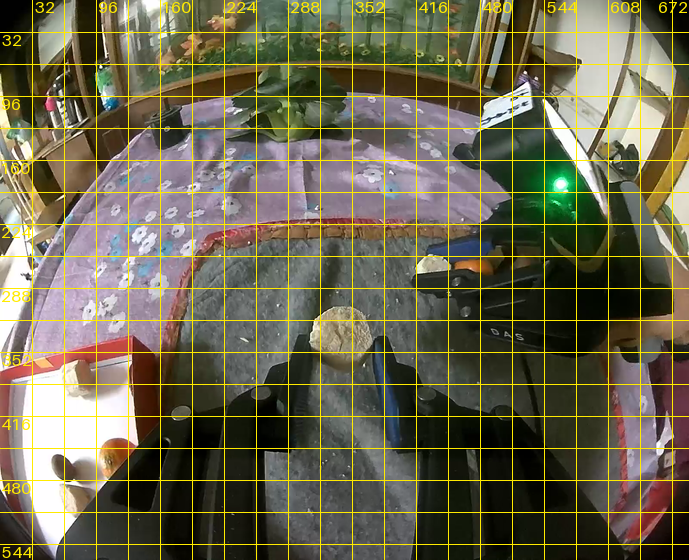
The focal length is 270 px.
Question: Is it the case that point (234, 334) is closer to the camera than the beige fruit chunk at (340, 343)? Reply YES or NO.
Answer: NO

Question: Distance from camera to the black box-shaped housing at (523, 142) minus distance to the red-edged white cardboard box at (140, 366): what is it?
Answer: -66 mm

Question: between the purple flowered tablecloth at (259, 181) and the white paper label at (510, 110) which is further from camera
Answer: the purple flowered tablecloth

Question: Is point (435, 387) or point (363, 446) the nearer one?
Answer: point (363, 446)

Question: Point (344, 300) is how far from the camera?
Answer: 192 mm

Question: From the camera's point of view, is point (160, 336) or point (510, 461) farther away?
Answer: point (160, 336)

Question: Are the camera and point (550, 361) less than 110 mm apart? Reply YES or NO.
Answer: NO

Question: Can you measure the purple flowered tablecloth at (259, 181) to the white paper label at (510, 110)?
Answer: 266 mm

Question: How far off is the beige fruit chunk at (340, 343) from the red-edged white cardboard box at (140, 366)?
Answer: 133 mm

